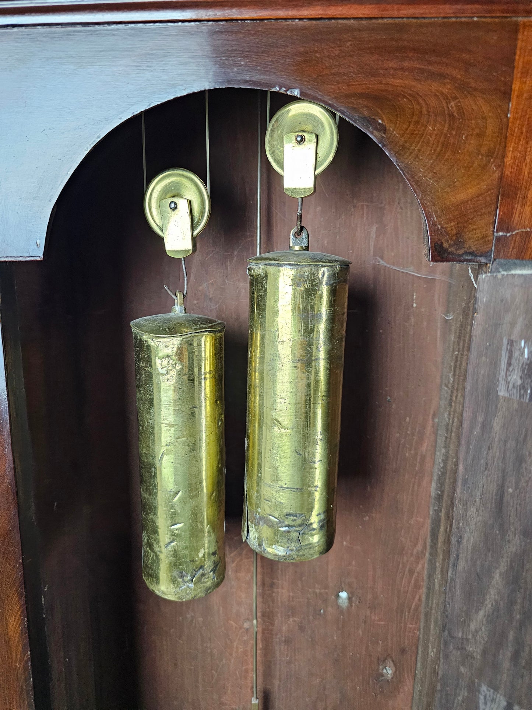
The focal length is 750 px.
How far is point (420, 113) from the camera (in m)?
0.389
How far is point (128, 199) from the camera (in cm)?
54.4
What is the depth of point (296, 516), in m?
0.457
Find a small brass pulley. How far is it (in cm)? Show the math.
Pixel: (301, 145)
Edges: (295, 196), (306, 101)
Apparent size = sqrt((306 - 295)**2 + (196 - 101)**2) = 96 px
Real size ~ 5.7 cm
Depth = focal length * real size / apparent size = 750 * 5.7 / 96 = 44.5 cm
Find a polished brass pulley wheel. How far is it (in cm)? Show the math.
Pixel: (303, 123)
Edges: (266, 136), (337, 128)
Apparent size = sqrt((337 - 266)**2 + (136 - 128)**2) = 71 px
Real size ~ 4.3 cm
Depth = focal length * real size / apparent size = 750 * 4.3 / 71 = 45.4 cm
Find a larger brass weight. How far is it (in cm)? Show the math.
Pixel: (295, 360)
Edges: (288, 559), (302, 101)
Apparent size = sqrt((302 - 288)**2 + (559 - 101)**2) = 458 px
Real size ~ 27.5 cm
Depth = focal length * real size / apparent size = 750 * 27.5 / 458 = 45.0 cm
